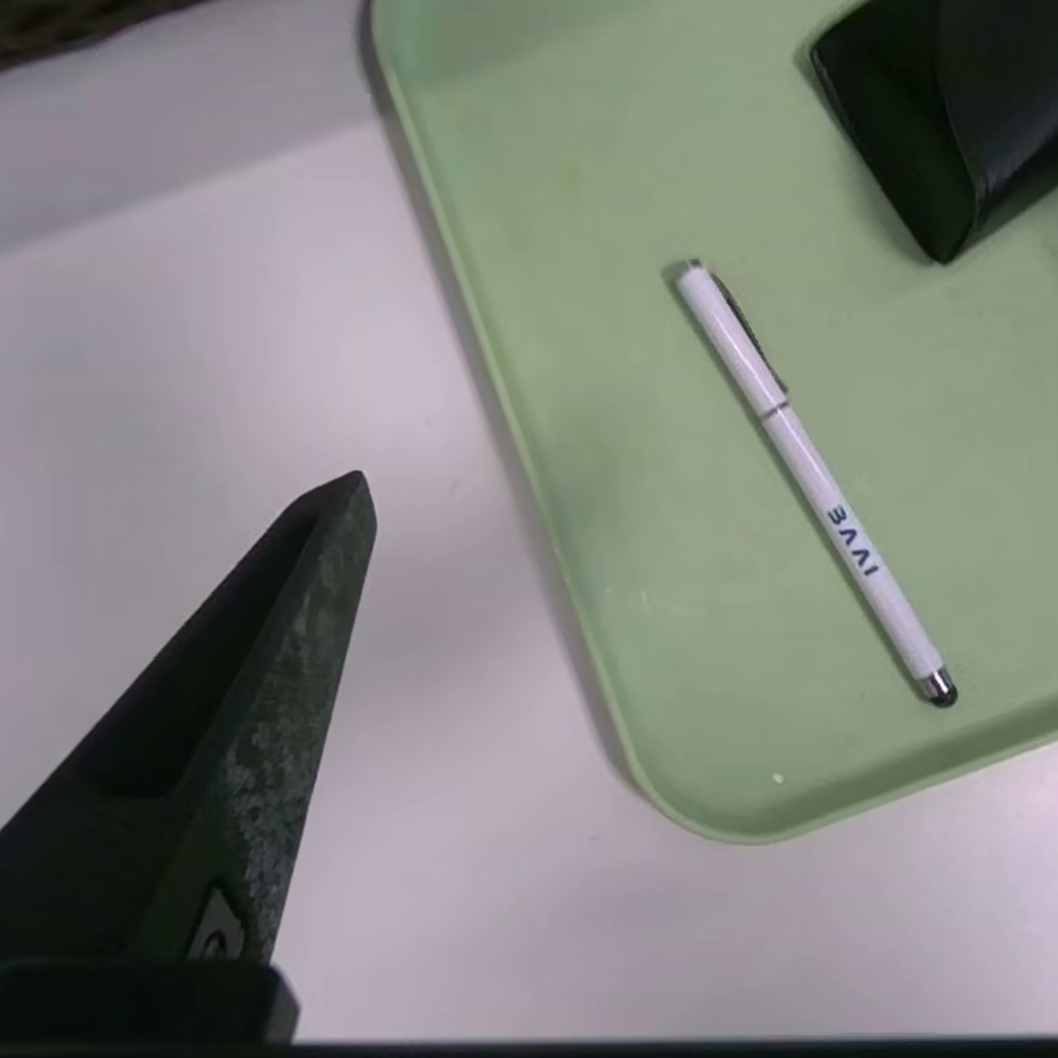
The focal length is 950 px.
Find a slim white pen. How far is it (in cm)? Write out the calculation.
Location: (811, 476)
Edges: (685, 265), (951, 705)
Apparent size = √((951 - 685)² + (705 - 265)²) = 514 px
Physical size ≈ 13.8 cm
Depth = focal length × physical size / apparent size = 950 × 13.8 / 514 = 25.5 cm
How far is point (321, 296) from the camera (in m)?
0.27
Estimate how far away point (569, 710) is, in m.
0.26
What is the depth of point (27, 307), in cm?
26.6
